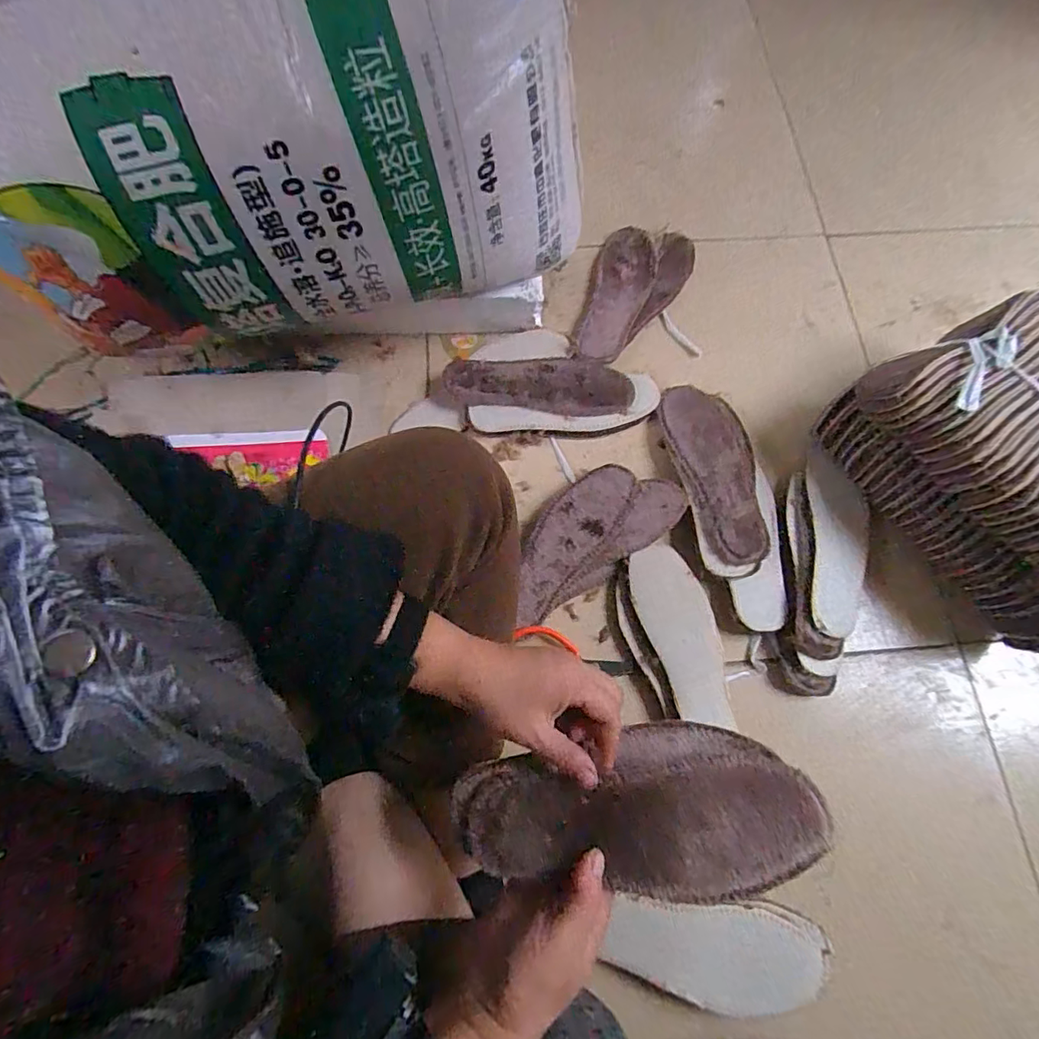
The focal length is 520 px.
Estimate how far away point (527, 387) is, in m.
0.67
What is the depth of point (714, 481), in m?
0.62
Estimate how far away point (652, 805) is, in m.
0.35
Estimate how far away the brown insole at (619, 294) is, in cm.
73.2
